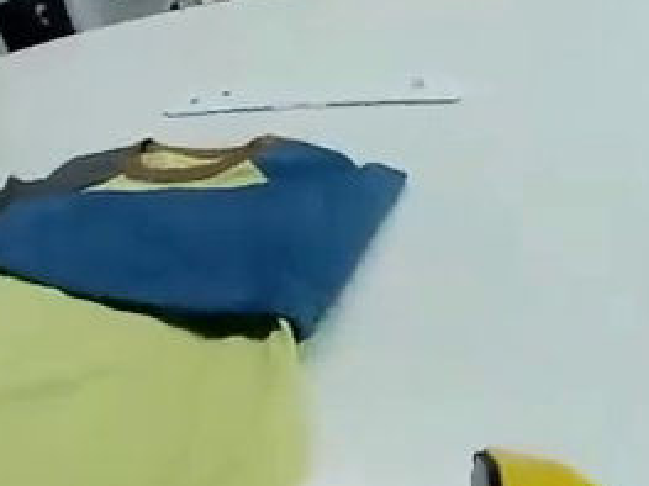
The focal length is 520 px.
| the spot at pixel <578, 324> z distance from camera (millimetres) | 217 |
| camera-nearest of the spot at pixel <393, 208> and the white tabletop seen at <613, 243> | white tabletop seen at <613, 243> |
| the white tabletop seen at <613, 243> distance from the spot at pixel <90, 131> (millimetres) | 499 |
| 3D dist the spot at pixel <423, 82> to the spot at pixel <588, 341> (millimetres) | 314 |
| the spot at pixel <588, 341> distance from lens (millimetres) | 208 |
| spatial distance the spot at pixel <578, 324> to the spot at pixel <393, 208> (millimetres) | 135 |
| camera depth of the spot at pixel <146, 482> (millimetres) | 177 |
